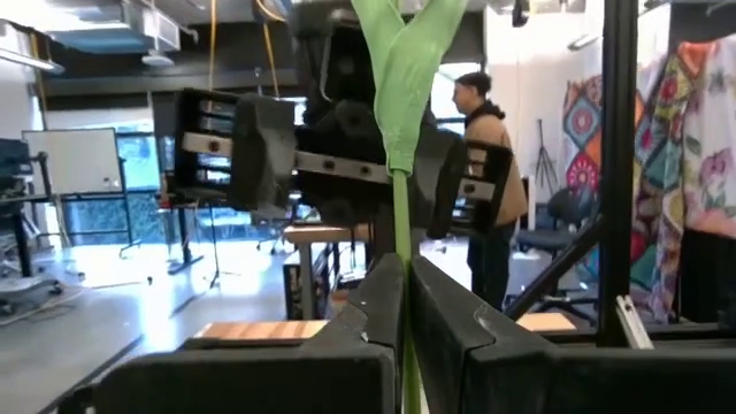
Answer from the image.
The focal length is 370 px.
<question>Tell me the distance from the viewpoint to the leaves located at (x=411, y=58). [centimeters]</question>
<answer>11</answer>
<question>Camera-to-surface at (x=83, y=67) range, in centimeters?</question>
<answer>445</answer>
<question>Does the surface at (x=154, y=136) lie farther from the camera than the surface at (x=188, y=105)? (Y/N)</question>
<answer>Y.</answer>
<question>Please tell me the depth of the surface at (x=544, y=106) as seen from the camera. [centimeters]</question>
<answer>448</answer>
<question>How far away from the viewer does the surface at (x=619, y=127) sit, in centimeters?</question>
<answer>55</answer>
